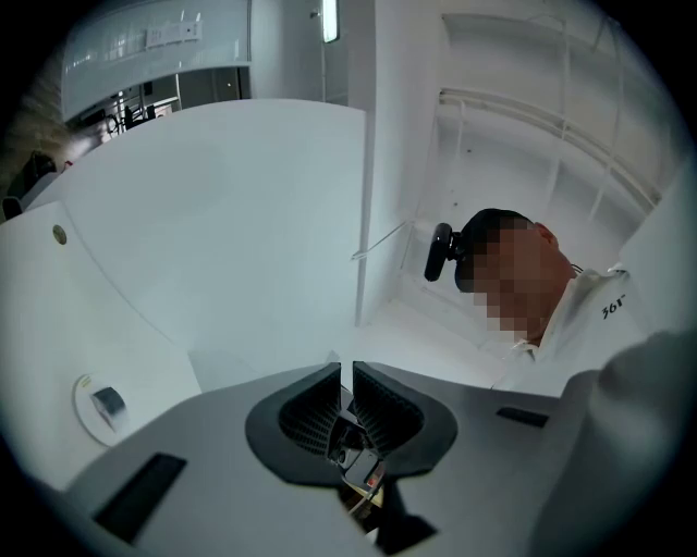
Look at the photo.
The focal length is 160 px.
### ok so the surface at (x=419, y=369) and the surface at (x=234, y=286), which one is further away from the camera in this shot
surface at (x=419, y=369)

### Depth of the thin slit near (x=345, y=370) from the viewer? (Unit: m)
1.832

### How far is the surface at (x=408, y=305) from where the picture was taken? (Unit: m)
2.450

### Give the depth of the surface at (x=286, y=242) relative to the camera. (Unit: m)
0.775

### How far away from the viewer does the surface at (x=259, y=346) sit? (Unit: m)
0.929

